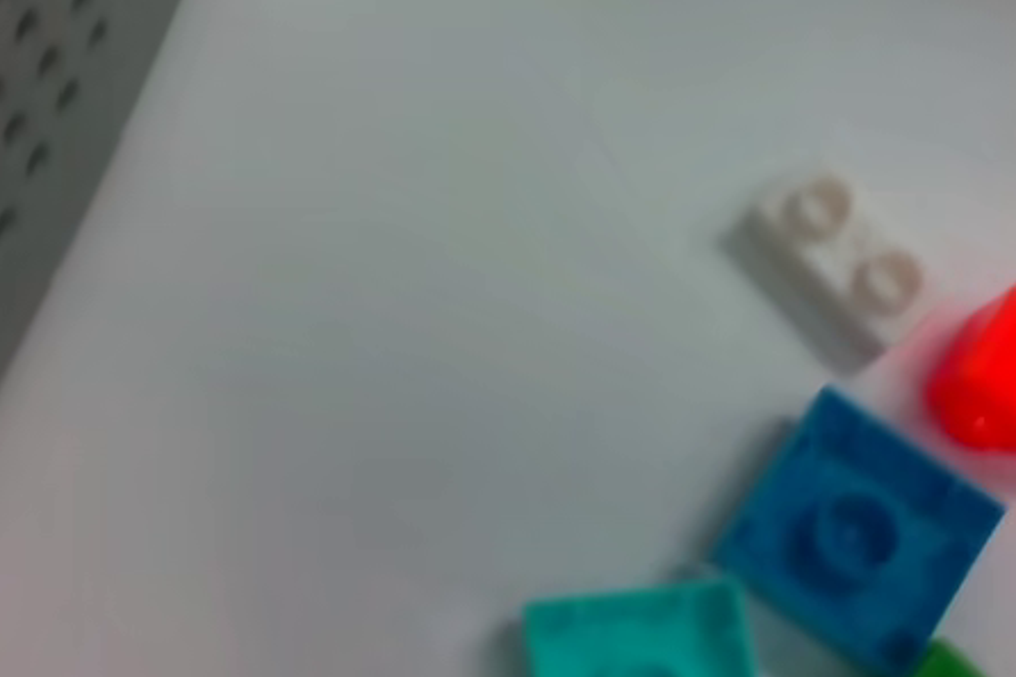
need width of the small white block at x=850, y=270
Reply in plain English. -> 18 millimetres, roughly.
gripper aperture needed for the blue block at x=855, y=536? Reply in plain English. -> That'd be about 31 millimetres.
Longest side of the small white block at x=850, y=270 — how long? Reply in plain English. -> I'd guess 31 millimetres.
